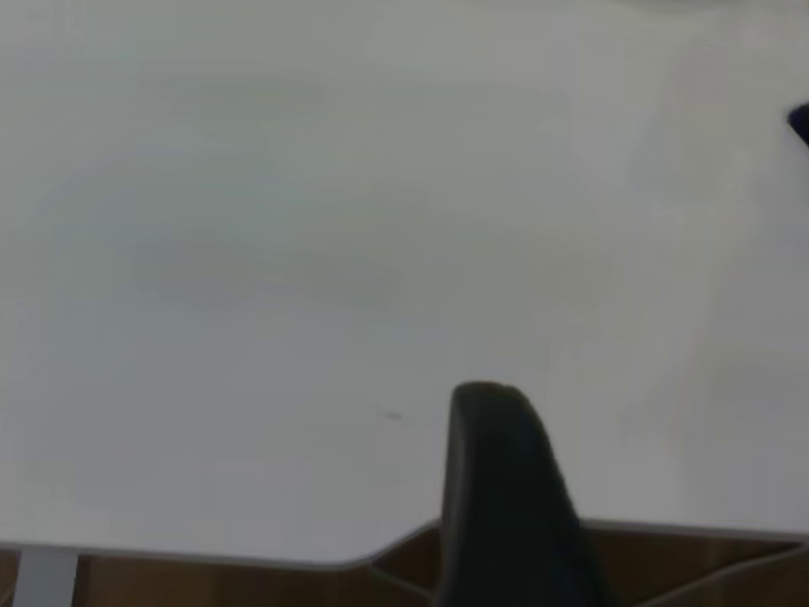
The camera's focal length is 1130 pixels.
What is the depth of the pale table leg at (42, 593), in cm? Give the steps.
Real span ≈ 6.1 cm
Endpoints: (16, 590), (73, 597)
Apparent span = sqrt((73 - 16)^2 + (597 - 590)^2) = 57 px
Depth = focal length * real span / apparent span = 1130 * 6.1 / 57 = 120.9 cm
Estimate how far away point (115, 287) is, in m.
0.490
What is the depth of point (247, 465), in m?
0.455
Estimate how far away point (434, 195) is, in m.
0.509
